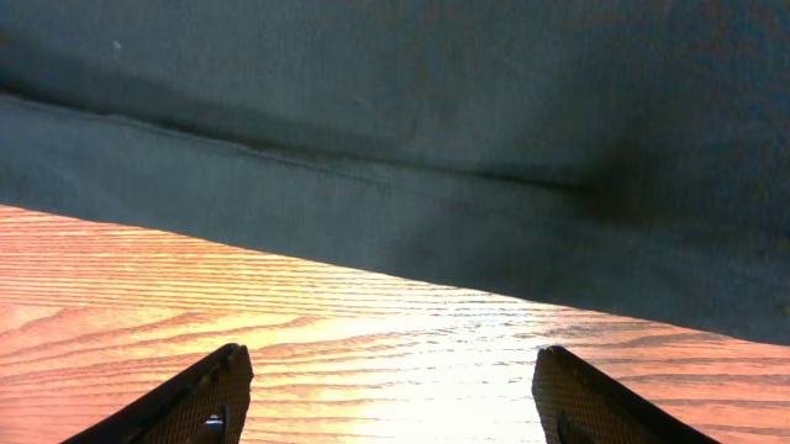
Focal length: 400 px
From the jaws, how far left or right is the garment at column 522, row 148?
5cm to the right
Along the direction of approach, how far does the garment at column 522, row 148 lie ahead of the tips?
Around 8cm
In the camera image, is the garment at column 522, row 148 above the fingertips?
Yes
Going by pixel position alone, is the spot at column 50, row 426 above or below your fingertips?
Below
